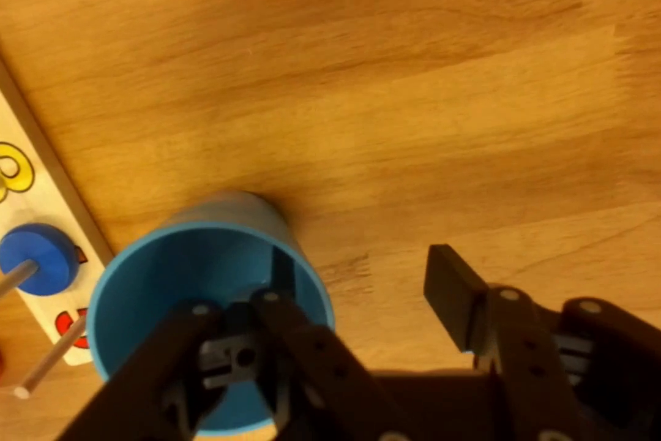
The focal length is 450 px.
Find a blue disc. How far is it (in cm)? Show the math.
Position in the image: (37, 242)
Endpoints: (11, 230), (67, 286)
Span in the image = √((67 − 11)² + (286 − 230)²) = 79 px
Real span ≈ 3.7 cm
Depth = focal length × real span / span in the image = 450 × 3.7 / 79 = 21.1 cm
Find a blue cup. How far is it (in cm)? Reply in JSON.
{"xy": [202, 259], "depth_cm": 22.2}
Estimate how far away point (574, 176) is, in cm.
19.5
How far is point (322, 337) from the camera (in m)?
0.097
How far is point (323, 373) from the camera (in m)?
0.086
